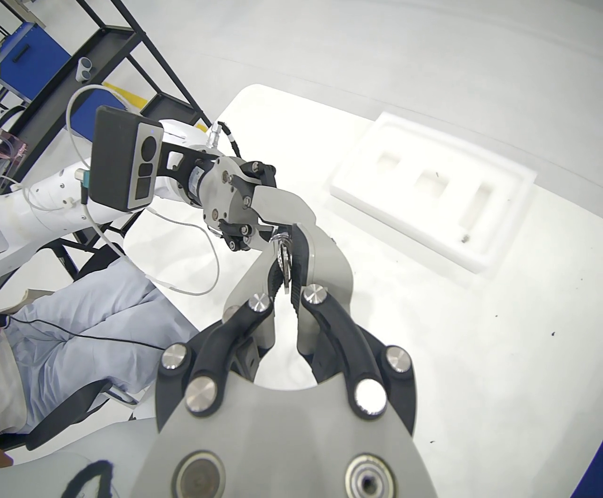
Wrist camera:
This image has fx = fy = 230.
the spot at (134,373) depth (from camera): 556 millimeters
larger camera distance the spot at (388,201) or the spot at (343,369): the spot at (388,201)
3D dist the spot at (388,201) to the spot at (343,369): 406 millimeters
